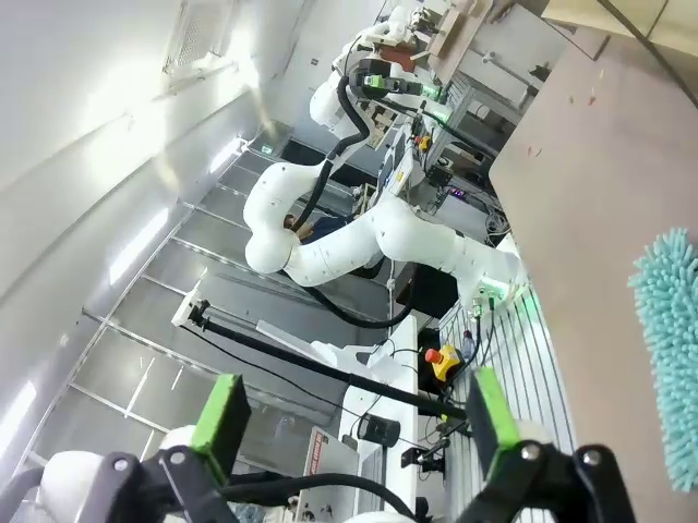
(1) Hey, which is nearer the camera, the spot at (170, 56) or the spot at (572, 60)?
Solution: The spot at (572, 60).
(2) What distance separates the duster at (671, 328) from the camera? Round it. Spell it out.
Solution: Thirty-two centimetres.
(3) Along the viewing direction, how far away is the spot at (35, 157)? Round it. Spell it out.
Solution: One hundred fifty-six centimetres.
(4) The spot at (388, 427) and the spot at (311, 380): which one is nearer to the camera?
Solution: The spot at (388, 427).
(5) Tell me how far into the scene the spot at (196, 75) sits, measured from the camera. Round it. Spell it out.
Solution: Three hundred ten centimetres.
